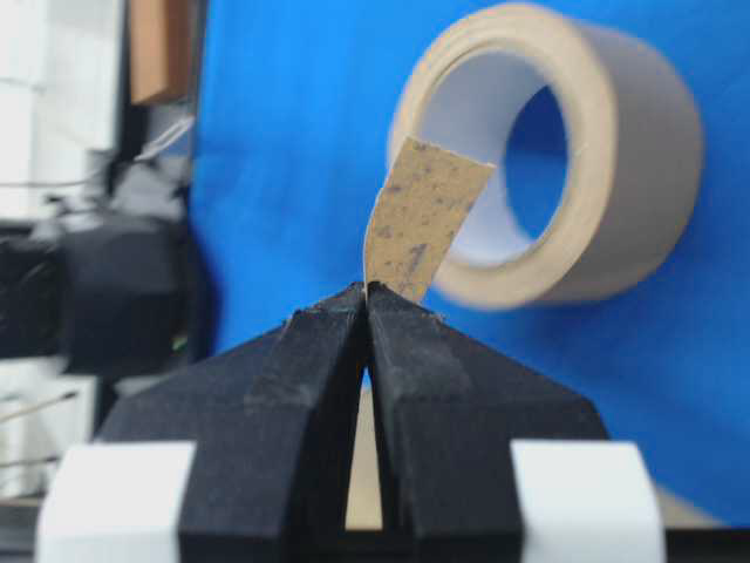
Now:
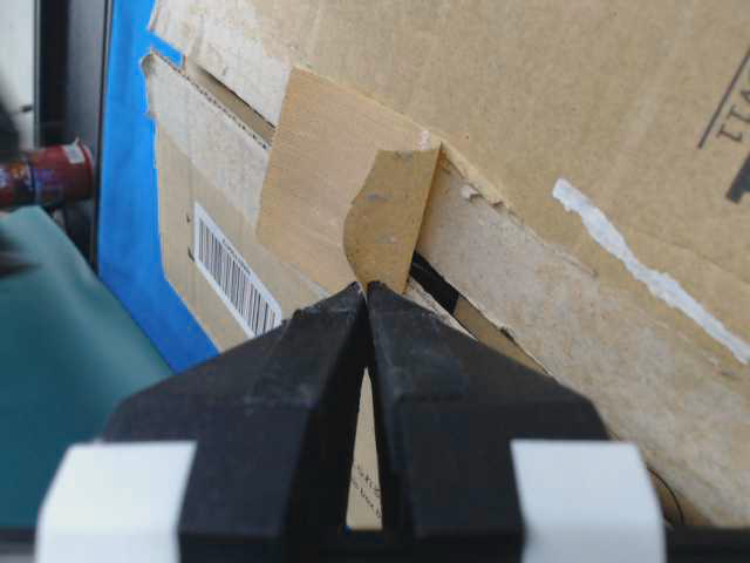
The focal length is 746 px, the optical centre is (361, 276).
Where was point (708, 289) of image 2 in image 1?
out of view
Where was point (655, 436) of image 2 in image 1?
out of view
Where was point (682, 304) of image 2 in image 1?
out of view
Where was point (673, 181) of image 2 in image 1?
out of view
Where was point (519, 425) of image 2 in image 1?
on the gripper
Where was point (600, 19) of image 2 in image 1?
out of view
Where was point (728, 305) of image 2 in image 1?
out of view
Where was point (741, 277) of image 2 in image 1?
out of view
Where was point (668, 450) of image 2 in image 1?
out of view
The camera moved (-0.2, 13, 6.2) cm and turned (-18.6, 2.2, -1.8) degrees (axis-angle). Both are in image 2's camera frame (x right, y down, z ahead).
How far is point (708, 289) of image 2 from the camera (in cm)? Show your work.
Same point in image 1: out of view, so can't triangulate
Estimated depth ≈ 10.7 cm
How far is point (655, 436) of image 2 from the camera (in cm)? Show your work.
Same point in image 1: out of view, so can't triangulate
Estimated depth ≈ 11.6 cm
